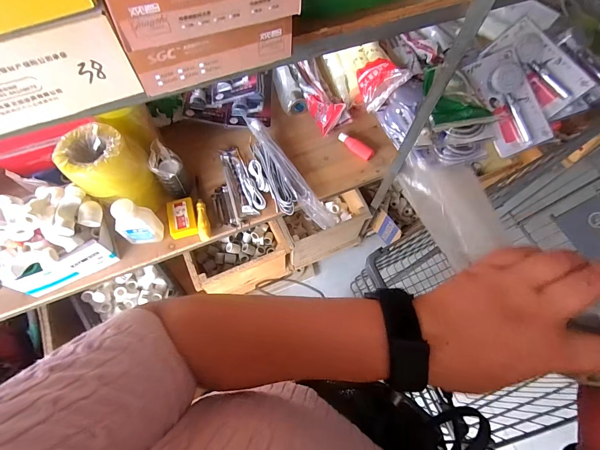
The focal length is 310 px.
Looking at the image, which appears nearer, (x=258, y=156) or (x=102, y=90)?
(x=102, y=90)

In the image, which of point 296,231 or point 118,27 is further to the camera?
point 296,231

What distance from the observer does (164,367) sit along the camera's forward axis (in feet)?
0.63

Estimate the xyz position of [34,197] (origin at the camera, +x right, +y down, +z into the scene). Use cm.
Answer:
(-61.2, -6.4, 72.4)

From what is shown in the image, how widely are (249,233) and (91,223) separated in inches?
19.98

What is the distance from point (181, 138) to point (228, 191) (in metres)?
0.24

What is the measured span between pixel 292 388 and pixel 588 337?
23.0cm

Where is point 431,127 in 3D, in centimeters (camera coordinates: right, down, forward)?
(35.1, -25.9, 83.7)

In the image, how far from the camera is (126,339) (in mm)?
194

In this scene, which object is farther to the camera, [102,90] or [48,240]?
[48,240]

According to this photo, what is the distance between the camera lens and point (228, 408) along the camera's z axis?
0.702ft

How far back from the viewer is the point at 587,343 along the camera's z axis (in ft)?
0.62

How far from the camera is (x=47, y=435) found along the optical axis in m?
0.13

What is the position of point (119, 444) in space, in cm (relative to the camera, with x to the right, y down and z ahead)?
(-8.3, 10.1, 14.5)

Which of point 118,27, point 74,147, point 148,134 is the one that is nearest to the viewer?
point 118,27

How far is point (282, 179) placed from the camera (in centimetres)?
84.3

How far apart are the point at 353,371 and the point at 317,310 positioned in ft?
0.15

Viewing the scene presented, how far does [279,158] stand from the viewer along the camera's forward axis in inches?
34.32

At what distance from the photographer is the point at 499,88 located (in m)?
0.91

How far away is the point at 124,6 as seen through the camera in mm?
273

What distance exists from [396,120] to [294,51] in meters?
0.59

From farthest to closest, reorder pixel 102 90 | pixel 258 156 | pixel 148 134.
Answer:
1. pixel 258 156
2. pixel 148 134
3. pixel 102 90

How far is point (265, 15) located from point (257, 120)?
58.9 cm
